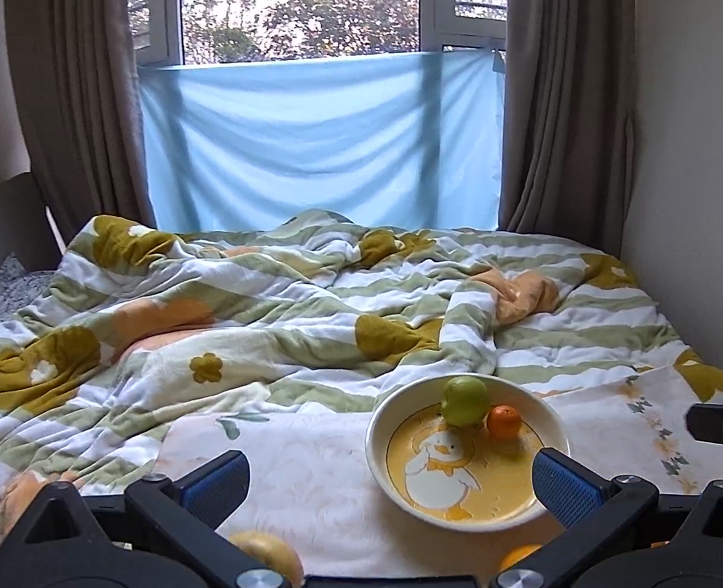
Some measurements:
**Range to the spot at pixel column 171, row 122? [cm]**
approximately 141.6 cm

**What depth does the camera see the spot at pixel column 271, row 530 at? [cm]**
approximately 33.7 cm

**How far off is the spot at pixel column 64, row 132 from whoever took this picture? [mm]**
approximately 1200 mm

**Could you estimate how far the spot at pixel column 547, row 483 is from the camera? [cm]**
approximately 11.9 cm

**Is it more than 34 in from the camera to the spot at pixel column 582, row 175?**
yes

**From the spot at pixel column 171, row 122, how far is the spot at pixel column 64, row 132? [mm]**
approximately 399 mm

